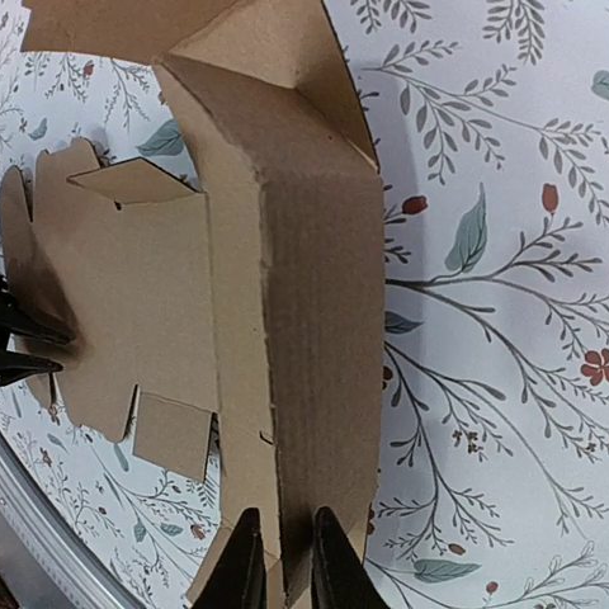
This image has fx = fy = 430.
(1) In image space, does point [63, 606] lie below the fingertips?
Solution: Yes.
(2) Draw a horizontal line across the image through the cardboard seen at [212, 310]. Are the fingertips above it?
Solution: No.
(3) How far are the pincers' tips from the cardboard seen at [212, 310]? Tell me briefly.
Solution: The cardboard seen at [212, 310] is 12.5 cm away.
